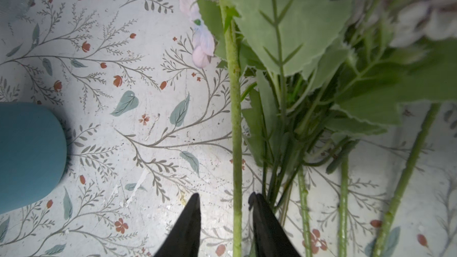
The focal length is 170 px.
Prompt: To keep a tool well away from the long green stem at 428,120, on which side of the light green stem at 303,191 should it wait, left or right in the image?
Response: Left.

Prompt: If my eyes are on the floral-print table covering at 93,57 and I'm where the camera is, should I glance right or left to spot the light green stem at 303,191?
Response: Right.

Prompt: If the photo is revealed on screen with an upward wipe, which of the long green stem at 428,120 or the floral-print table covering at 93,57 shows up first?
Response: The long green stem.

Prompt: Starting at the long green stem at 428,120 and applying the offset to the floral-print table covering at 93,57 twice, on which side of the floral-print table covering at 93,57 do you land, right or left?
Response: Left.

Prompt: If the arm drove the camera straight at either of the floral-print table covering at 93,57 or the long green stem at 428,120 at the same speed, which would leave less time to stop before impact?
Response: The long green stem.

